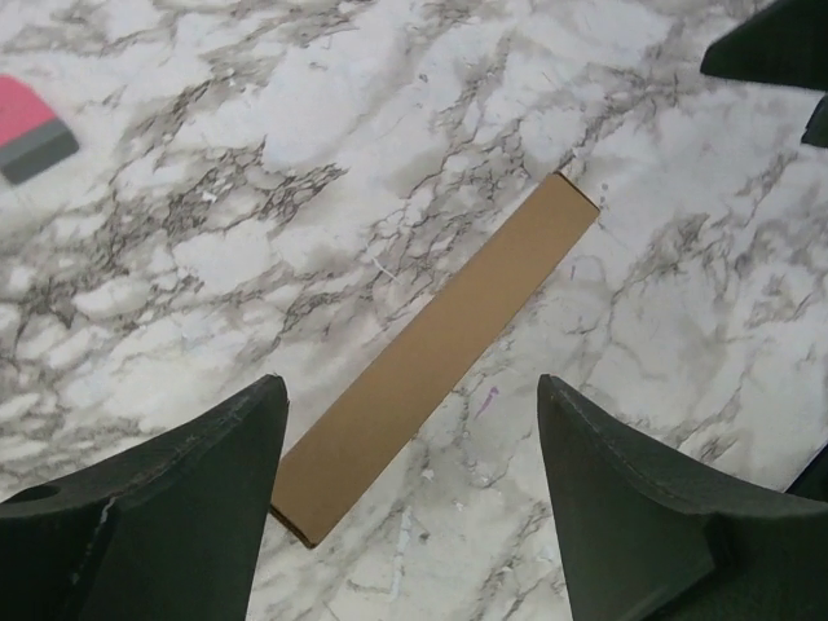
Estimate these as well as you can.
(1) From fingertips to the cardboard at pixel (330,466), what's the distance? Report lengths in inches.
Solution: 3.0in
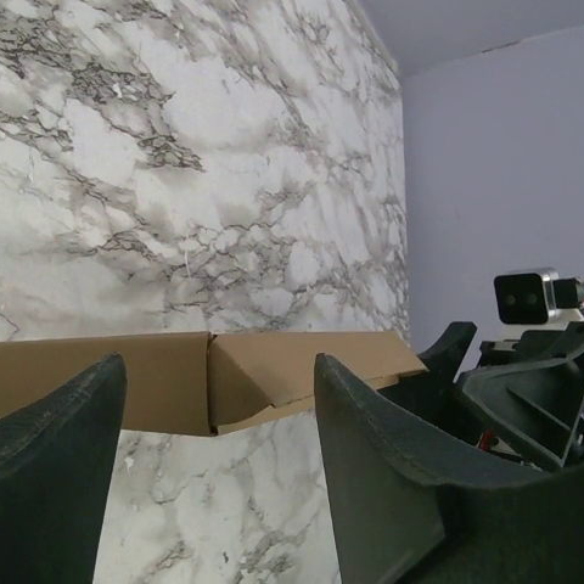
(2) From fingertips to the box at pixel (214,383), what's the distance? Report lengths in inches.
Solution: 0.5in
